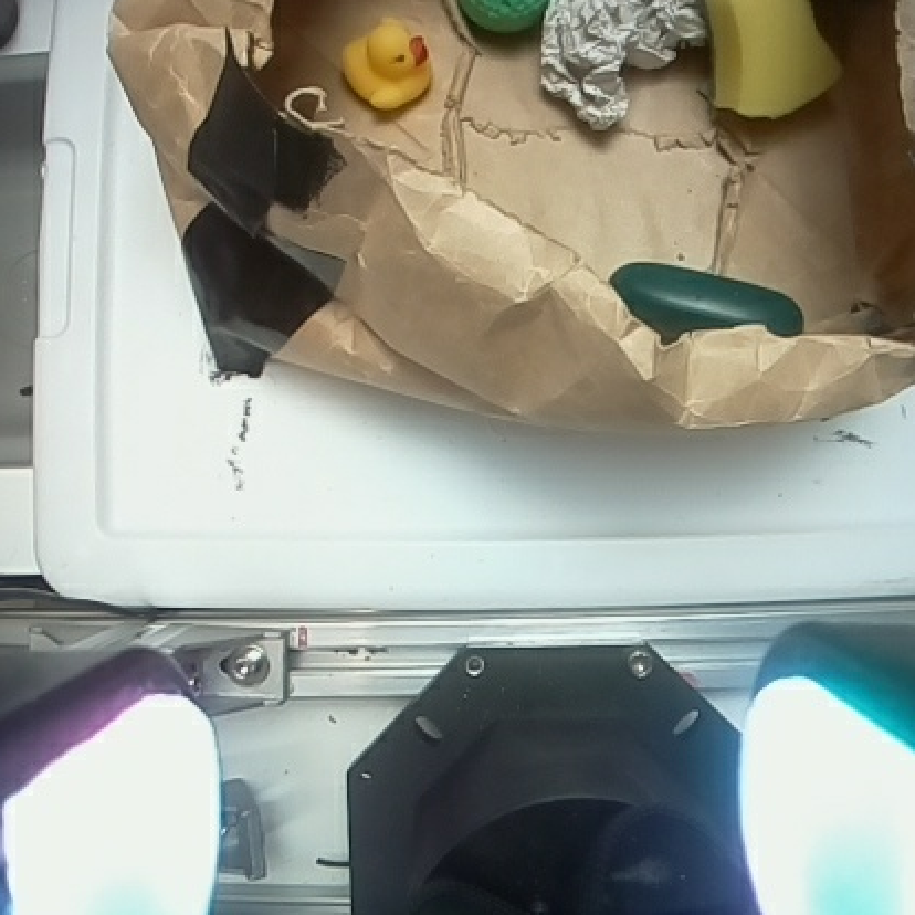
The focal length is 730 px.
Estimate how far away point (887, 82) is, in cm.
26.2
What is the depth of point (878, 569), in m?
0.273
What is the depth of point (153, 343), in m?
0.286
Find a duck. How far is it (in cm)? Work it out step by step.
Pixel: (387, 69)
Edges: (354, 91), (424, 41)
Span in the image = √((424 − 354)² + (91 − 41)²) = 86 px
Real span ≈ 3.3 cm
Depth = focal length × real span ÷ span in the image = 730 × 3.3 ÷ 86 = 28.0 cm
